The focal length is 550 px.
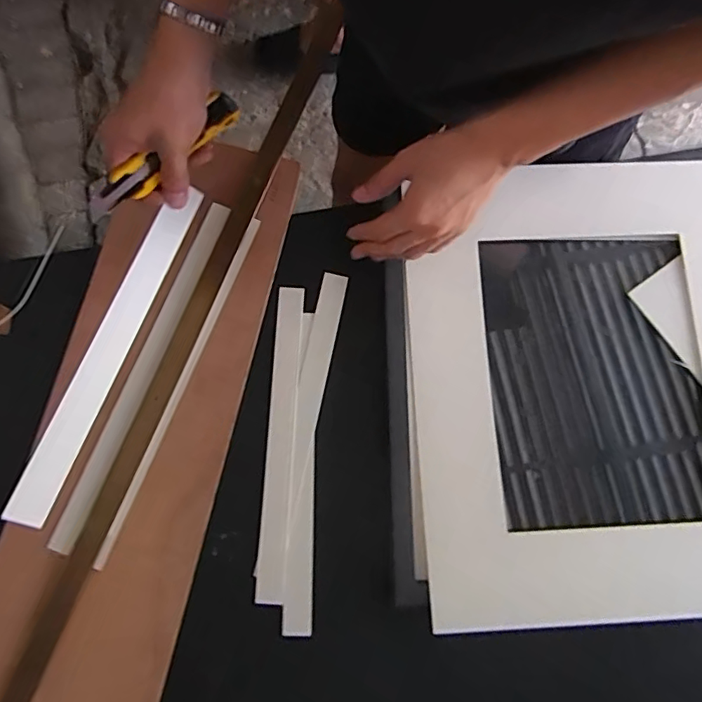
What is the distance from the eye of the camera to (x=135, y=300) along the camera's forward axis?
17.78 inches

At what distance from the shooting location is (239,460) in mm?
542

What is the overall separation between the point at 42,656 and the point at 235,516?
0.20m

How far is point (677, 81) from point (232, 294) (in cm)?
40.9

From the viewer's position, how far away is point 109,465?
0.53 m

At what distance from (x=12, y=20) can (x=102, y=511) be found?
144.5cm

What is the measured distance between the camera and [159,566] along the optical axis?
20.42 inches

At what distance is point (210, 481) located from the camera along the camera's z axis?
0.54 m

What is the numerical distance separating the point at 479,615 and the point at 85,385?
0.39 m

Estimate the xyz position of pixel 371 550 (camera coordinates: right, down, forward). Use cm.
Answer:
(2.0, 20.1, 58.5)

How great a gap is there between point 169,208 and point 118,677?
1.361 ft

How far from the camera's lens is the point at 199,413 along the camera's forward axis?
1.770ft

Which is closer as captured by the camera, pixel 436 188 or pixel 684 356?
pixel 436 188

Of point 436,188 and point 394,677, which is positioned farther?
point 394,677

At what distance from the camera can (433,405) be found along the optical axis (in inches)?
23.76

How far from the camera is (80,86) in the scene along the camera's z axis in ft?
4.51

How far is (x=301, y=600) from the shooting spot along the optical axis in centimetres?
53.1

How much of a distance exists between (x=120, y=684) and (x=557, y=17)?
630 millimetres

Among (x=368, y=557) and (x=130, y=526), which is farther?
(x=368, y=557)

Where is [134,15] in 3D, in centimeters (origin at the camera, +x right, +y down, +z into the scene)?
(-60.0, -92.8, 142.8)

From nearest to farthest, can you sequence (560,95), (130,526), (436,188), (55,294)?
(560,95) → (436,188) → (130,526) → (55,294)

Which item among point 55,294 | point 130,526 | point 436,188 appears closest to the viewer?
point 436,188

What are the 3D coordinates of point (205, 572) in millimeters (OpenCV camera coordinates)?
(-136, 204, 530)
